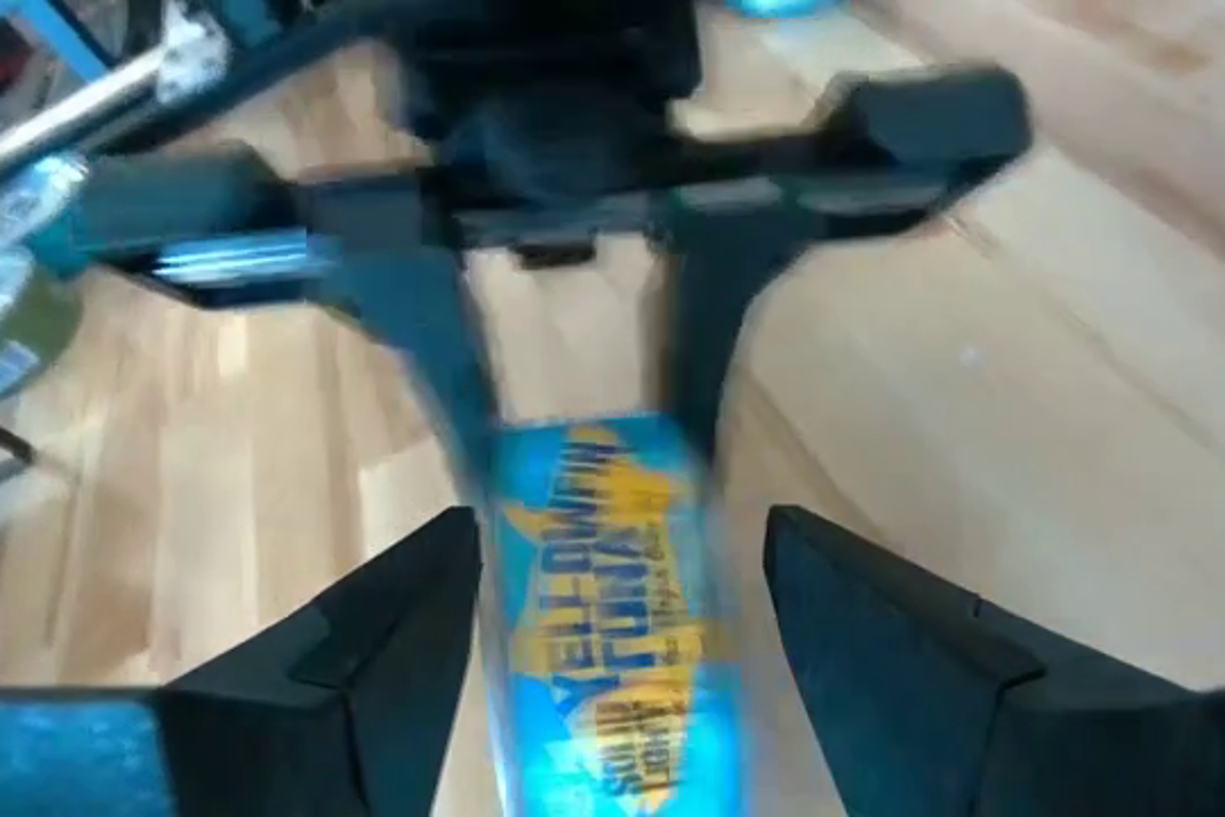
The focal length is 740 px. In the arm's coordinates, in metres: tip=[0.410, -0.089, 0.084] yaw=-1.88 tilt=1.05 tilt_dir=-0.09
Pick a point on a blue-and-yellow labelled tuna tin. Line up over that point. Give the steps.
Blue-and-yellow labelled tuna tin: pixel (618, 679)
Spot straight below the gripper: (744, 716)
Error right in the picture ≈ -0.012 m
Error up in the picture ≈ -0.010 m, ignoring height (the point only appears above the landing spot because of the viewpoint)
Picture right, in the arm's axes = (cos(yaw), sin(yaw)) = (cos(-1.88), sin(-1.88)) = (-0.304, -0.953)
Picture up, in the arm's axes = (-sin(yaw), cos(yaw)) = (0.953, -0.304)
Move = error right × picture right + error up × picture up = -0.012 × (-0.304, -0.953) + (-0.010) × (0.953, -0.304) = (-0.006, 0.014) m
Target = tip + move = (0.410, -0.089) + (-0.006, 0.014) = (0.404, -0.075) m
Distance to move = √((-0.006)² + 0.014²) = 0.015 m
Lined up already (within 0.02 m)? 0.015 < 0.02, so yes
